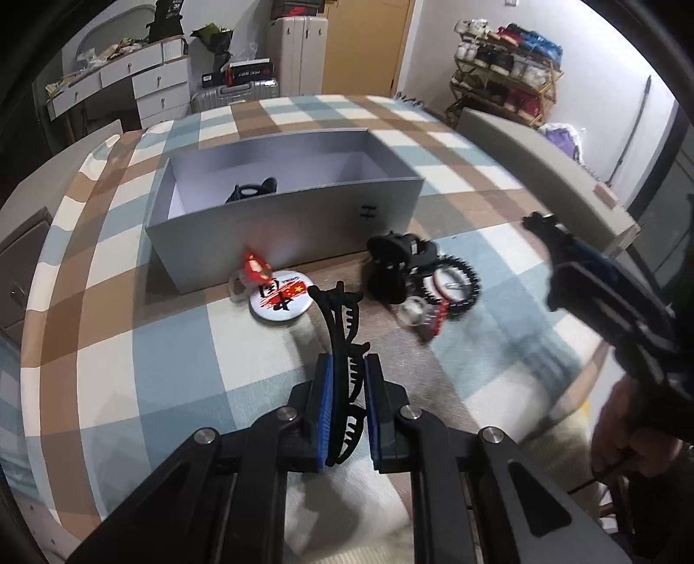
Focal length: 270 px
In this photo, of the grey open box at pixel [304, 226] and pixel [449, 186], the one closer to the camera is the grey open box at pixel [304, 226].
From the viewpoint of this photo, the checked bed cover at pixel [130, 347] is 136 mm away.
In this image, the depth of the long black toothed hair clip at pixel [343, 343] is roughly 133 mm.
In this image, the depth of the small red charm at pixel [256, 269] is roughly 160 mm.
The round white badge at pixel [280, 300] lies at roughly 165 mm from the camera.
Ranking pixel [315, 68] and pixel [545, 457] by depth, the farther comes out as pixel [315, 68].
